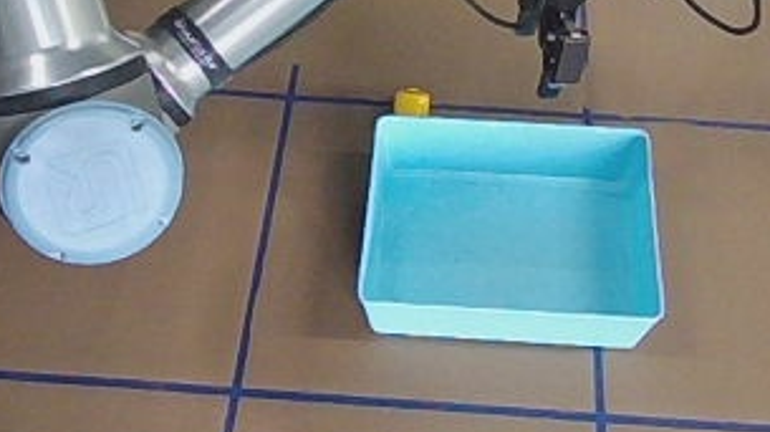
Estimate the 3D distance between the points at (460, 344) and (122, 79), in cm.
56.9
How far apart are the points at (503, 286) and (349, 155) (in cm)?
26.6
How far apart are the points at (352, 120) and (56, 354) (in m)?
0.455
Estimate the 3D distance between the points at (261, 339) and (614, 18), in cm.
67.3
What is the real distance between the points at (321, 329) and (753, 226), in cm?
54.0
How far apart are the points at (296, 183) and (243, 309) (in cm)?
17.9
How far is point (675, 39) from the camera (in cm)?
131.5
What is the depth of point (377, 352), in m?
1.050
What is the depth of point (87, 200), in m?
0.616
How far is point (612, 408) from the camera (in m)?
1.010
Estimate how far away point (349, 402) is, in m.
1.018
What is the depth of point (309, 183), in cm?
118.0
